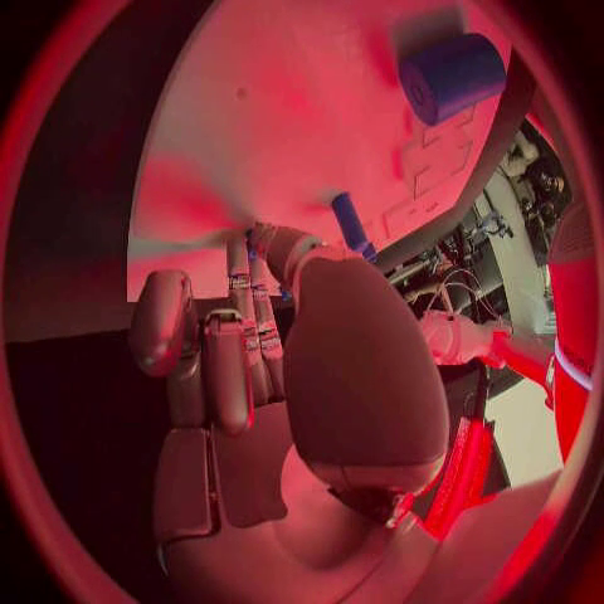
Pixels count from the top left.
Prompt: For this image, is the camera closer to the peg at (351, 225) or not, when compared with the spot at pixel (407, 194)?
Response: Yes.

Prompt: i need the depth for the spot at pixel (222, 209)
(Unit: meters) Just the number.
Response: 0.098

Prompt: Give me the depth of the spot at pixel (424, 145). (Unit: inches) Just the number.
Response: 3.4

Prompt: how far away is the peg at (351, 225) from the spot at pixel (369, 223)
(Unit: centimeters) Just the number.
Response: 10.5

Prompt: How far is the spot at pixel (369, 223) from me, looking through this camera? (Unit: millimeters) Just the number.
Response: 199

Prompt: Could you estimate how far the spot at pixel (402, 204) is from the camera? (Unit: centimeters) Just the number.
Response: 17.6

